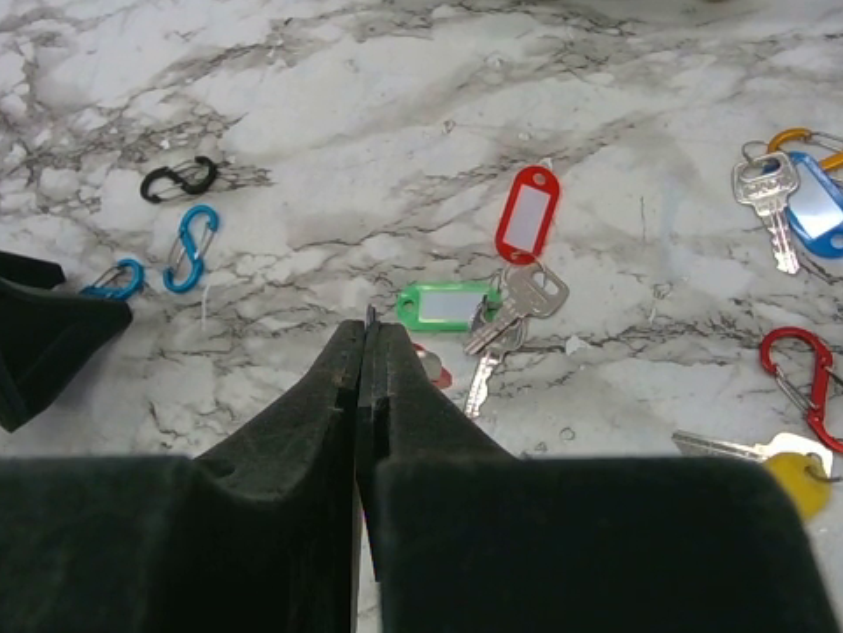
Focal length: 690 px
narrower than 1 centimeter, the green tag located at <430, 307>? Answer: no
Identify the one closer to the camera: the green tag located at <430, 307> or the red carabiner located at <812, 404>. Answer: the red carabiner
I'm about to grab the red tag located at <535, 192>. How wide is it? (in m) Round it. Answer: 0.02 meters
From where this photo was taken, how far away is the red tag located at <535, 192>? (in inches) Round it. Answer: 13 inches
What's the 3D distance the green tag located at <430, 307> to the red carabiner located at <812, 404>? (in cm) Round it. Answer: 15 centimeters
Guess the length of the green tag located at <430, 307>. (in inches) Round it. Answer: 2 inches
